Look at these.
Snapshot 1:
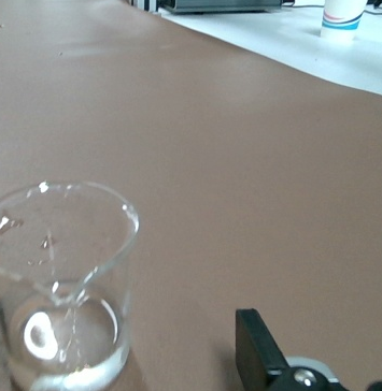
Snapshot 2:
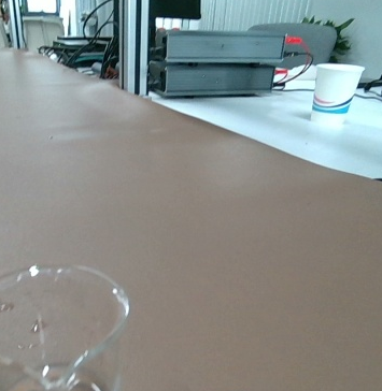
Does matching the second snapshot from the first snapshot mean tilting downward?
no
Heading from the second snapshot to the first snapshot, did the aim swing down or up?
down
